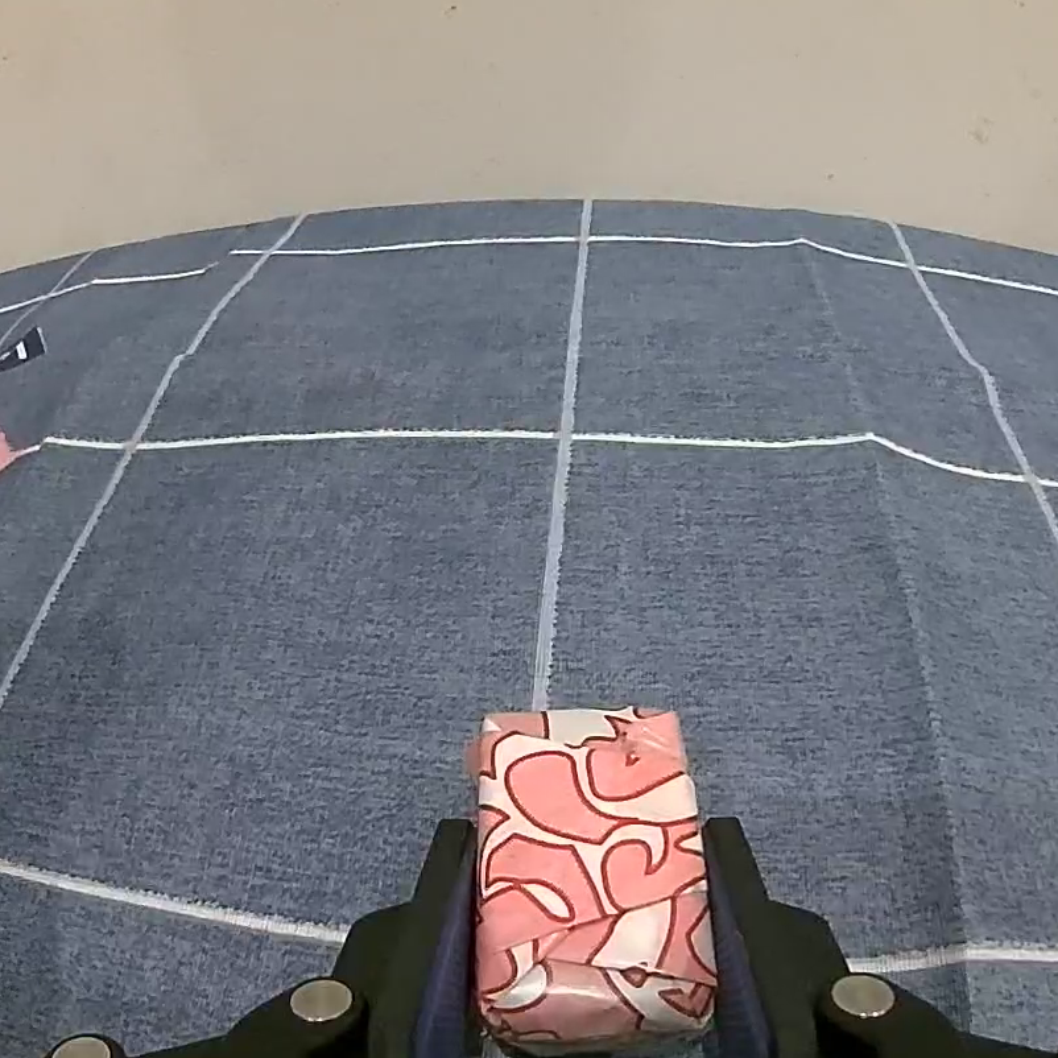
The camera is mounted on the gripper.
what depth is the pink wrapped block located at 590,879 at 0.101 meters
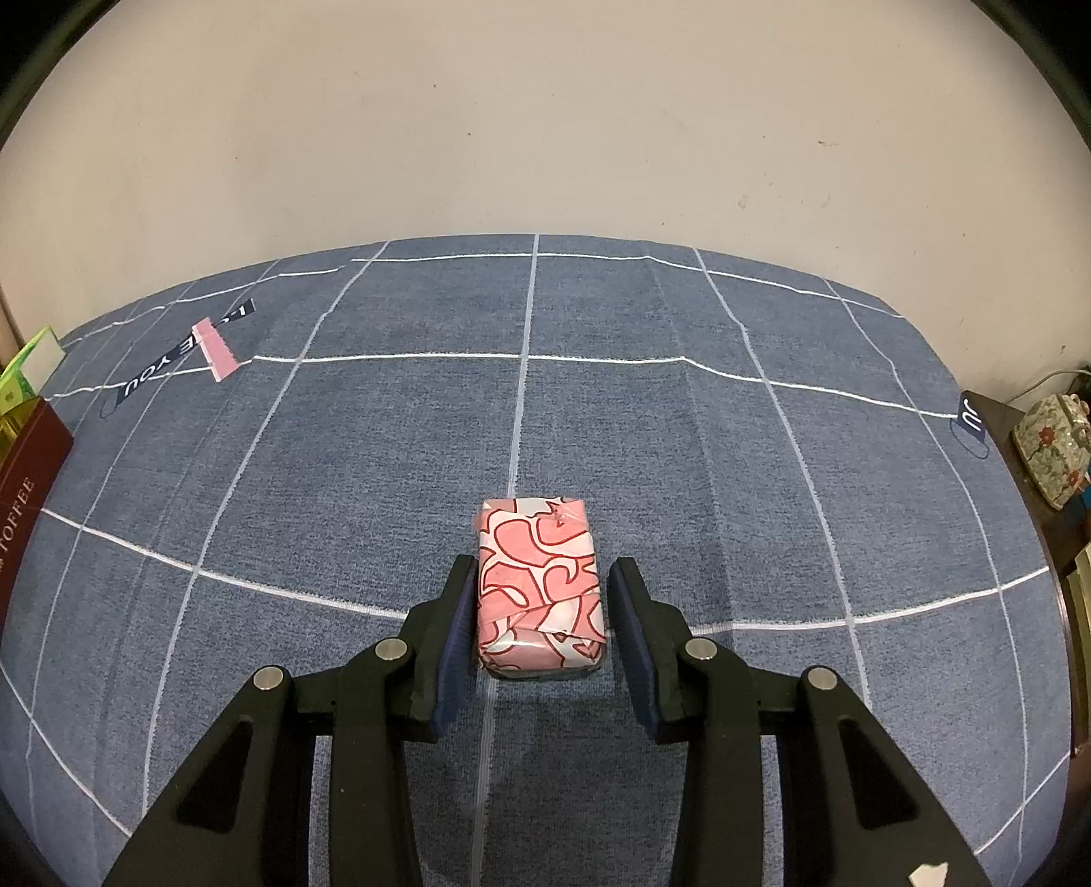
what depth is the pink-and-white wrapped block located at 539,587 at 0.102 meters
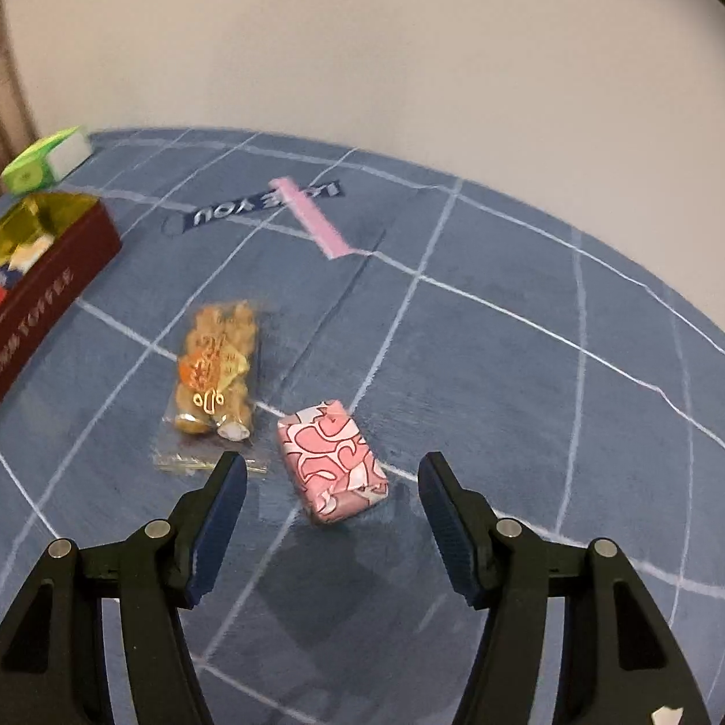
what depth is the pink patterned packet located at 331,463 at 0.137 meters
